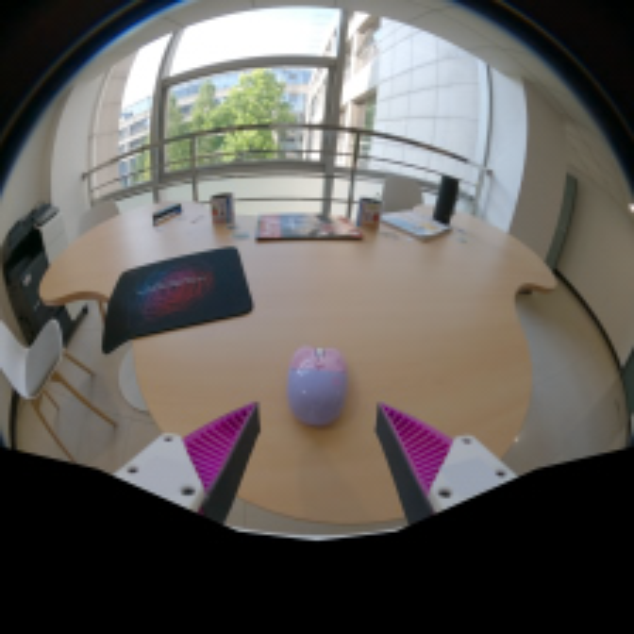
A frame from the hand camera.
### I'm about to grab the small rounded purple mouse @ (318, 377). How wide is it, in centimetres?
6

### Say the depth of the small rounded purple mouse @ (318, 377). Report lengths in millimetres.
252

